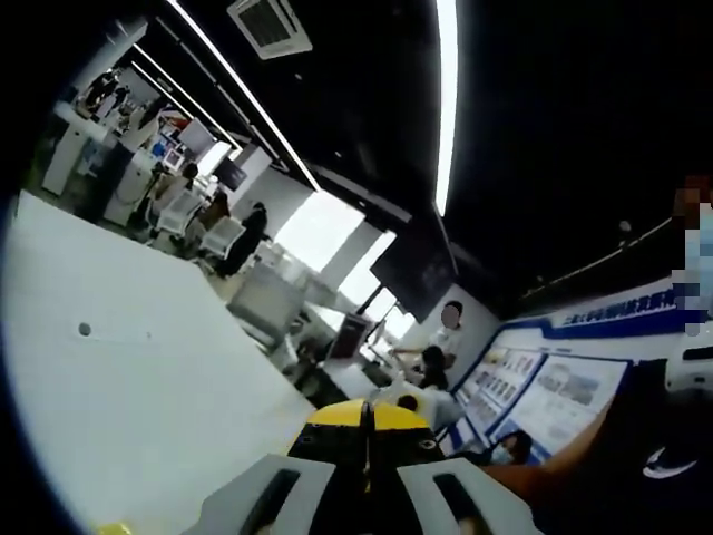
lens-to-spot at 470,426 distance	2.3 meters
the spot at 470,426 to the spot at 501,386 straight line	0.6 meters
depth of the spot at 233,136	5.1 meters
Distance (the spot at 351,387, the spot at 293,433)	0.4 meters
